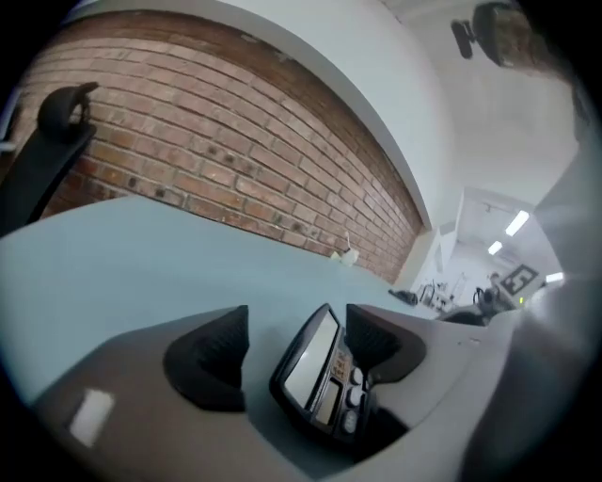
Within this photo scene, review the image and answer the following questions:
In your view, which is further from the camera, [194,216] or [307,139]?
[307,139]

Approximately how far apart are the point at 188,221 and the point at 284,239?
1.169 feet

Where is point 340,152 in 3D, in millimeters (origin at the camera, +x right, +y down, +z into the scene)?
(185, -394, 575)

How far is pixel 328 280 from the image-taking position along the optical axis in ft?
1.328

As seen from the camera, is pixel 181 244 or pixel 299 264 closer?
pixel 181 244

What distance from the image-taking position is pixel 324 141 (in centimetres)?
52.1

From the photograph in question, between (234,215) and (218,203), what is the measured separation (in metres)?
0.066

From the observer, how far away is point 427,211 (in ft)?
3.156

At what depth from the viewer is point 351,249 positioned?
703 millimetres

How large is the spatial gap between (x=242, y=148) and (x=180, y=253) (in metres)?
0.386

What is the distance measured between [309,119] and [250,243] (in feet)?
1.720

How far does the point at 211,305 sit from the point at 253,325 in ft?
0.175

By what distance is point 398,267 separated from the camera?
134.6 centimetres

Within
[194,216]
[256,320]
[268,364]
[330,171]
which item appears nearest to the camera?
[268,364]

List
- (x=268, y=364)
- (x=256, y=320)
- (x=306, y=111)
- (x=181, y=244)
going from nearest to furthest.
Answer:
(x=268, y=364), (x=256, y=320), (x=181, y=244), (x=306, y=111)

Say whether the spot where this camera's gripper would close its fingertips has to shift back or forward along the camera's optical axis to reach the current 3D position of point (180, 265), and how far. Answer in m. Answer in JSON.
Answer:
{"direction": "forward", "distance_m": 0.056}

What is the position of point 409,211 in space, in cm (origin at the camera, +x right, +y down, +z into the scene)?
(97.4, -25.2, 107.2)

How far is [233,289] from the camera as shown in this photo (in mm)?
185

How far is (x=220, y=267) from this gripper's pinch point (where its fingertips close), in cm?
17.9

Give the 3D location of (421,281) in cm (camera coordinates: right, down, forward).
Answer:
(143.0, 50.1, 133.6)

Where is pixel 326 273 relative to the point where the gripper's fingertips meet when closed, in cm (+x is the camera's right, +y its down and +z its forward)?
(8.0, 6.0, 35.0)

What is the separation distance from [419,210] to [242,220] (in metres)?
1.400

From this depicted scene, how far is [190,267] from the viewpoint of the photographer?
0.576ft

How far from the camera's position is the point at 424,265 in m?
1.236

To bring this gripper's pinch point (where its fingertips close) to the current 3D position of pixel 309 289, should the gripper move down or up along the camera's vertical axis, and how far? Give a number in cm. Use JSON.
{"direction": "down", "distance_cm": 5.5}

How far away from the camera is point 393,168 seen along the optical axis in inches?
30.36

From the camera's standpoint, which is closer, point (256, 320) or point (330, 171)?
point (256, 320)
